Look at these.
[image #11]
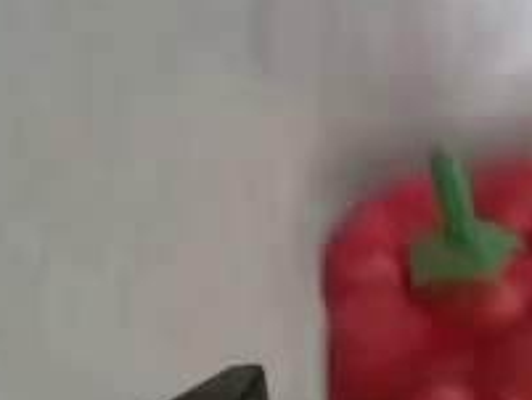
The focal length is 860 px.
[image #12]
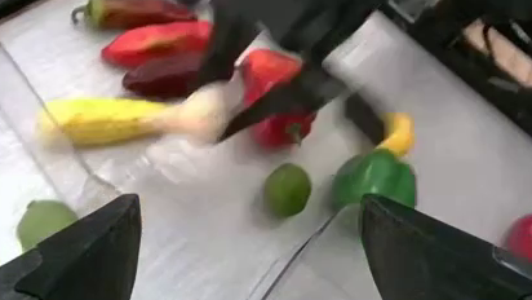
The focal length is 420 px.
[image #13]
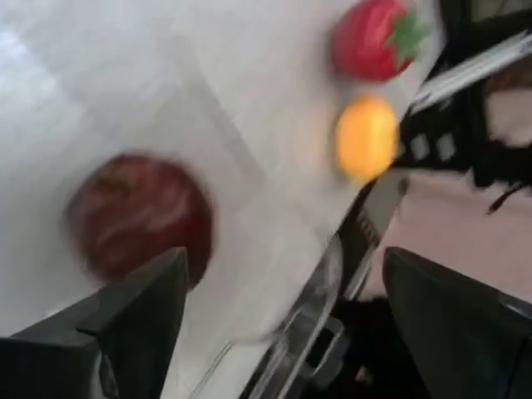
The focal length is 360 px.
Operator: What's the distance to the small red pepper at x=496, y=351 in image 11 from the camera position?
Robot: Around 13.3 centimeters.
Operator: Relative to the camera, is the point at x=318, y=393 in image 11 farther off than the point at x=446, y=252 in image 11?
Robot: Yes
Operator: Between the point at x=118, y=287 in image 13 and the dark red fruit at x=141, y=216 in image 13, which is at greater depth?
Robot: Looks like the dark red fruit at x=141, y=216 in image 13.
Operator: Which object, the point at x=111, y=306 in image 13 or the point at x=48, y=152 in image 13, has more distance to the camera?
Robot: The point at x=48, y=152 in image 13 sits farther back.
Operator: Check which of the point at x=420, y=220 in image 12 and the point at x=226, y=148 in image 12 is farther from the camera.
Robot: The point at x=226, y=148 in image 12 is more distant.
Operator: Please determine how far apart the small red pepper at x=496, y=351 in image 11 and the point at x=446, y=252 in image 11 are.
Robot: Approximately 2.0 centimeters.
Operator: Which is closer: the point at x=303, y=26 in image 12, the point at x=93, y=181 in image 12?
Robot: Closer: the point at x=303, y=26 in image 12
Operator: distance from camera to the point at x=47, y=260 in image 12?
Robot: Depth: 6.6 centimeters.
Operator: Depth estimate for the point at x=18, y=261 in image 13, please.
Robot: I'd estimate 16.7 centimeters.
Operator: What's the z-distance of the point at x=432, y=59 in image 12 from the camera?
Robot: I'd estimate 67.2 centimeters.
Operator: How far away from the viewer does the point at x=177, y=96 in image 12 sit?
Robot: That's 42.8 centimeters.
